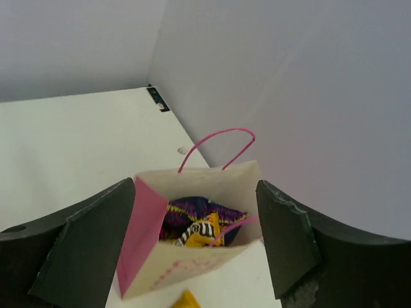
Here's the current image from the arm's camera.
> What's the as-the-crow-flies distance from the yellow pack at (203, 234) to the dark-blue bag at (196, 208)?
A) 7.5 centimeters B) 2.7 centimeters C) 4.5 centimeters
C)
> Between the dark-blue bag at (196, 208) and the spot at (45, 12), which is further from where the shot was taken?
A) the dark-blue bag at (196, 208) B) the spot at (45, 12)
B)
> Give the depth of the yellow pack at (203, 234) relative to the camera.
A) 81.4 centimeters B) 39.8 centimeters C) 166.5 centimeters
B)
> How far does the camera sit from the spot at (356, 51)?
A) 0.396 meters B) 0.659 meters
A)
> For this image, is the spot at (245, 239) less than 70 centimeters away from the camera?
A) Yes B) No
A)
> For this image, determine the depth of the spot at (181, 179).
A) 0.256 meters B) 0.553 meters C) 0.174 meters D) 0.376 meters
D)
